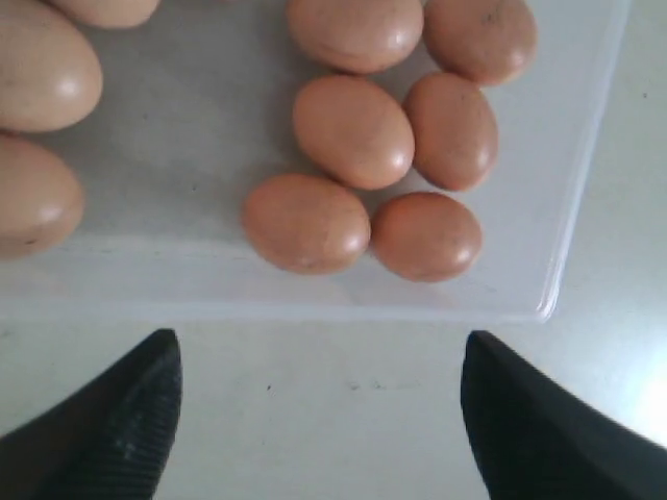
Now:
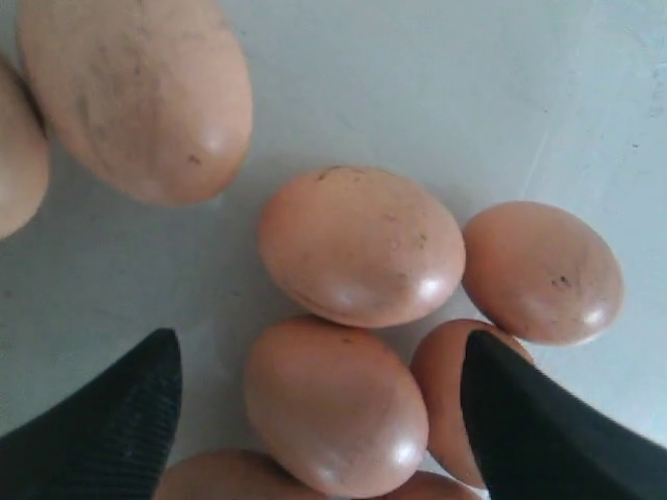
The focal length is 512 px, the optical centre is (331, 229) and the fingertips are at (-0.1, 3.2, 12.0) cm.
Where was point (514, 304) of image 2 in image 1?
[459, 48]
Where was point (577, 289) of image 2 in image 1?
[499, 23]
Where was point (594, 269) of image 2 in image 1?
[510, 8]
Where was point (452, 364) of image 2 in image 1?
[426, 98]
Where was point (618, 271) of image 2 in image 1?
[530, 16]
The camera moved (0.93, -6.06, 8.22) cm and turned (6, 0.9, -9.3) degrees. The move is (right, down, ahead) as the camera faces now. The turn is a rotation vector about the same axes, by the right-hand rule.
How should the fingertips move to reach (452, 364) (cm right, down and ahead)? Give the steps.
Match in image 1: (426, 98)
Lens distortion: small
Without the rotation = (426, 98) rotated by (-6, -0.9, 9.3) degrees = (431, 170)
Disparity in y = 170 - 364 = -194 px
Pixels from centre = 170 - 229 = -59 px
Depth = (focal length × move down - pixels from centre × move ahead) / disparity = (512 × (-6.06) - (-59) × 8.22) / (-194) = (-3102.72 - (-484.98)) / (-194) = -2617.74 / (-194) = 13.5 cm
Right of the camera = (x - centre x) × depth / focal length = (452 - 331) × 13.5 / 512 = 3.2 cm
Down from the camera = (y - centre y) × depth / focal length = (364 - 229) × 13.5 / 512 = 3.6 cm
From the fingertips = (right, down, depth) - fingertips = (3.2, 3.6, 13.5) - (-0.1, 3.2, 12.0) = (3.3, 0.4, 1.5) cm
Between the fingers? maybe
